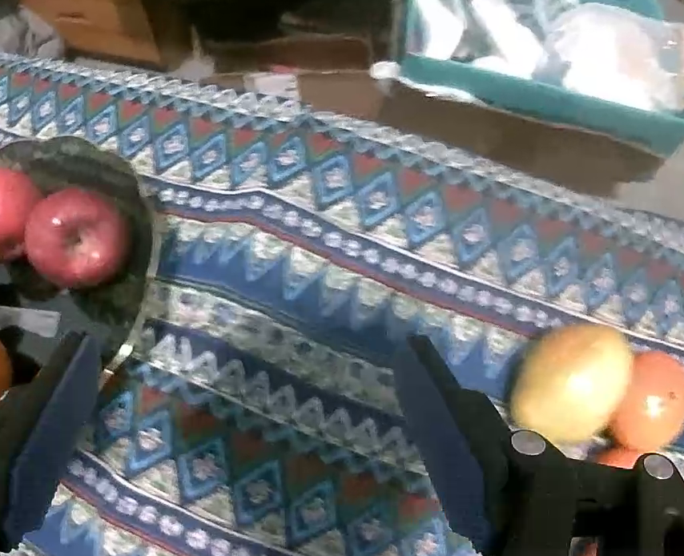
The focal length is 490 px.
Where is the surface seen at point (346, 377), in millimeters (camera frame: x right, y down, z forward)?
(4, 61, 302)

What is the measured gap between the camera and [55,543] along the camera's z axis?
0.24m

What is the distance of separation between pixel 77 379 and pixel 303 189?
0.26 metres

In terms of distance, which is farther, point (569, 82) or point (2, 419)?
point (569, 82)

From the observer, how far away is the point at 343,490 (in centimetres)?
27.8

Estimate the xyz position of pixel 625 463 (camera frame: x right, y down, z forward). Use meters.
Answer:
(0.185, 0.121, 0.263)

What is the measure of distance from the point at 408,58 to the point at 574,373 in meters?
0.33

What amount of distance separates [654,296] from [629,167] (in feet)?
0.80

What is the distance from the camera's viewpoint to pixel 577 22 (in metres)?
0.44

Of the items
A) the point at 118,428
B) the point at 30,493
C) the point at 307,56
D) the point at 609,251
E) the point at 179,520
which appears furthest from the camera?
the point at 307,56

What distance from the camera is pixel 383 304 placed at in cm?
32.4

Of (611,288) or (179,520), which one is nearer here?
(179,520)

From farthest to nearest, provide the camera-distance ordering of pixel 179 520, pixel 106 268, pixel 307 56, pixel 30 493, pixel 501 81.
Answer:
pixel 307 56
pixel 501 81
pixel 106 268
pixel 179 520
pixel 30 493

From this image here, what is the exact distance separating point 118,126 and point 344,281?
235mm

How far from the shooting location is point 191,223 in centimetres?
34.1

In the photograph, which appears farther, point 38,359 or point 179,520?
point 38,359

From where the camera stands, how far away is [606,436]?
0.988ft

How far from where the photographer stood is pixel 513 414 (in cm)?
28.6

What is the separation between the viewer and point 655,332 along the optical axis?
0.33 meters

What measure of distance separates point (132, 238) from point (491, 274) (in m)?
0.25

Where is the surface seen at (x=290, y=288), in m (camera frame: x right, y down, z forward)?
(-0.032, 0.007, 0.311)

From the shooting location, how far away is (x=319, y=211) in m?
0.33

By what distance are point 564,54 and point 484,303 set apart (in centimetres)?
32.2
